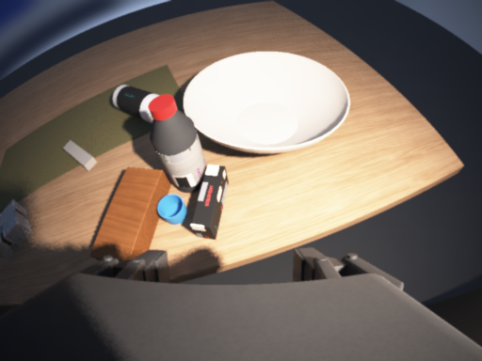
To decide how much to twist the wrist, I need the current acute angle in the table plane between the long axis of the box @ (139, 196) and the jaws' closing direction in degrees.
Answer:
About 79°
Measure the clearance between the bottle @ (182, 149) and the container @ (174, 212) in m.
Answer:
About 0.017 m
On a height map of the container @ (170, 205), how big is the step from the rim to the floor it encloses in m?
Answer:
About 0.021 m
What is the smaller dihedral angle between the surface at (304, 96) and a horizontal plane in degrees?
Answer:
About 38°
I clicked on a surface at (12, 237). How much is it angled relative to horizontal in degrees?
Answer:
About 89°
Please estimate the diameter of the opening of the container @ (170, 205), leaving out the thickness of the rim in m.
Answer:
About 0.033 m
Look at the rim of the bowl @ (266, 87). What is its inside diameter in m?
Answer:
About 0.250 m
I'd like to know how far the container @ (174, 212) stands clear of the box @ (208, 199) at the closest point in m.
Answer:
About 0.022 m
